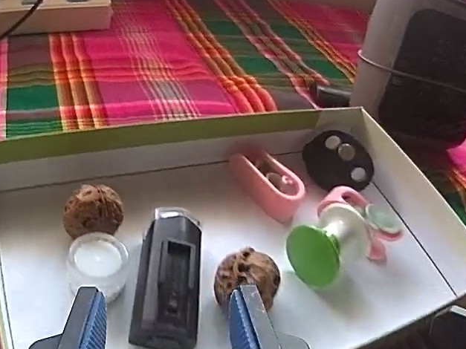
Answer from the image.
To crop this photo so the power strip is cut out but the pink clip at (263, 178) stays in, which side should be trimmed: right or left? Left.
To move the power strip to the centre of the picture, should it be slid left or right? Right.
Using a heat-style depth colormap where near is light and far is dark, would the pink clip or the power strip be the lighter patch? Answer the power strip or the pink clip. The pink clip.
If you slide a card upward over the picture from the bottom, which of the pink clip or the power strip disappears sooner? The pink clip.
If they were exactly equal in size, which would fill more of the frame: the pink clip or the power strip? The pink clip.
